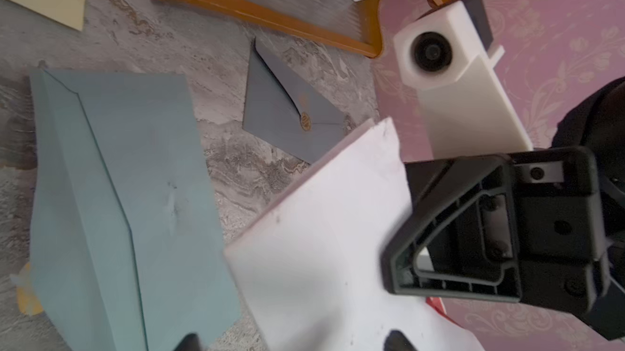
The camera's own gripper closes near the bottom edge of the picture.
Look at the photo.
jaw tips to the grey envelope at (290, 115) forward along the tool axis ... 0.336 m
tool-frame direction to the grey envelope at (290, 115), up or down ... down
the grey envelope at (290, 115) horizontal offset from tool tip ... 0.005 m to the left
